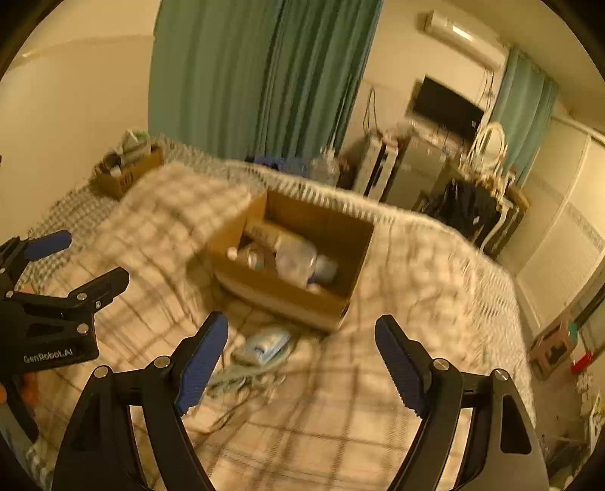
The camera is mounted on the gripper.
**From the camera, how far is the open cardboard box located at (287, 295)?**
30.8 cm.

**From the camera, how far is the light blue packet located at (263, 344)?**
29.0 cm.

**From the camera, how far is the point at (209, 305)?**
36.4 cm.

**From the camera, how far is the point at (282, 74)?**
182.1 cm.

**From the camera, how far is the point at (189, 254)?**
36.6 cm.

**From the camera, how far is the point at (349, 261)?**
45.3 cm.

